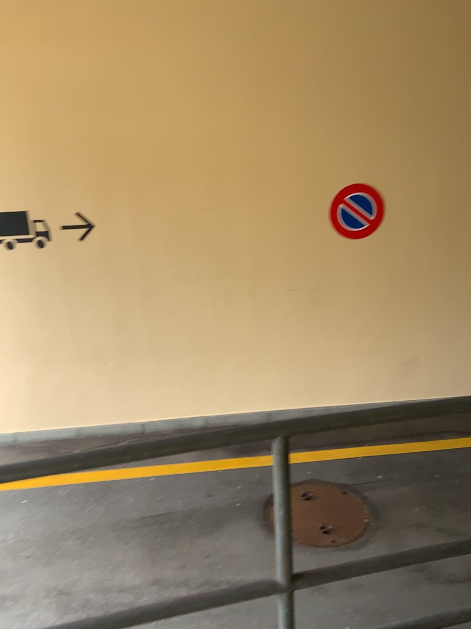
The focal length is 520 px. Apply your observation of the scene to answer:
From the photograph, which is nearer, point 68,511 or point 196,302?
point 68,511

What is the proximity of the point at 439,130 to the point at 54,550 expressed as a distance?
4.55 m

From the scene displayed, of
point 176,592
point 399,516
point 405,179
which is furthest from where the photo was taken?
point 405,179

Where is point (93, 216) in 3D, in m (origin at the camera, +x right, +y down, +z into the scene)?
(-1.27, -0.82, 4.67)

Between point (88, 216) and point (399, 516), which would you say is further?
point (88, 216)

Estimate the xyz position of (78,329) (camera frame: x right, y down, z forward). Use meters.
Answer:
(-1.48, 0.20, 4.93)

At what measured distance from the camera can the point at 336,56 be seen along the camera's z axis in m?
4.41

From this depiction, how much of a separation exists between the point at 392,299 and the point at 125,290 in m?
2.53

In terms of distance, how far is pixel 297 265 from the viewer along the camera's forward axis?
4863 millimetres

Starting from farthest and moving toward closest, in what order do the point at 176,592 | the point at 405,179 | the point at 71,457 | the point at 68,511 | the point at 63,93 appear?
the point at 405,179, the point at 63,93, the point at 68,511, the point at 176,592, the point at 71,457

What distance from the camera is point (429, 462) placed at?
4371 millimetres

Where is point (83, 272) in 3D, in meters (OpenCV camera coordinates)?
(-1.39, -0.32, 4.79)

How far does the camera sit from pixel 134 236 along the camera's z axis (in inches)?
186

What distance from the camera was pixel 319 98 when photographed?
14.7 ft

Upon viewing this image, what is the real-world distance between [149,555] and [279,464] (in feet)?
8.52

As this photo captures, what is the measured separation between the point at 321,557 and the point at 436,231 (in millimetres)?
3037

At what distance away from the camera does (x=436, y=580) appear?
3170 millimetres

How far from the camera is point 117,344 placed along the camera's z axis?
16.4ft

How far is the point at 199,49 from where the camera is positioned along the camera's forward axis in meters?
4.36

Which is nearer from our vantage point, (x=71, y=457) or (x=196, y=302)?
(x=71, y=457)

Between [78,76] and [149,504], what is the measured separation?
3540 mm

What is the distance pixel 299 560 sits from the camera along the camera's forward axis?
341 centimetres

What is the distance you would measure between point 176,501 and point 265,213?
256 centimetres
